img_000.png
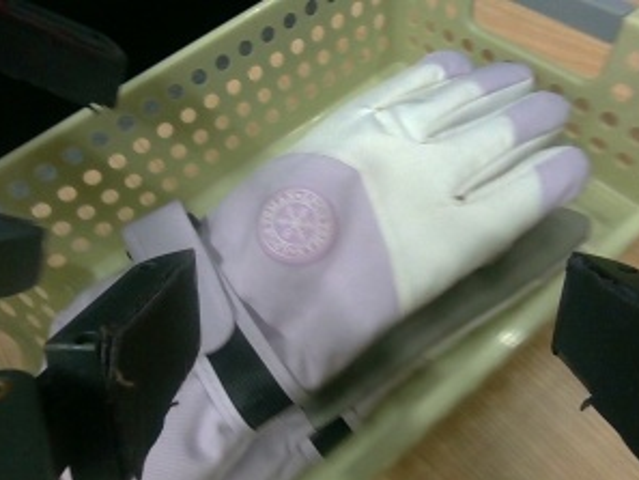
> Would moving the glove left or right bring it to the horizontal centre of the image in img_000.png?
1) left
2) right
1
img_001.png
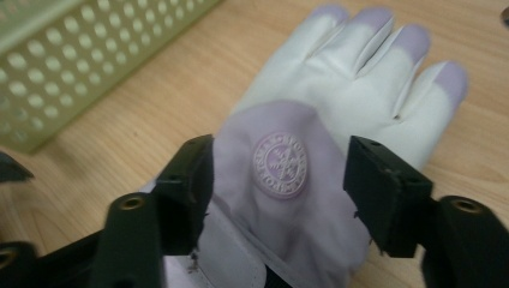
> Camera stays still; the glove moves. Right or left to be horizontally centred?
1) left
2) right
1
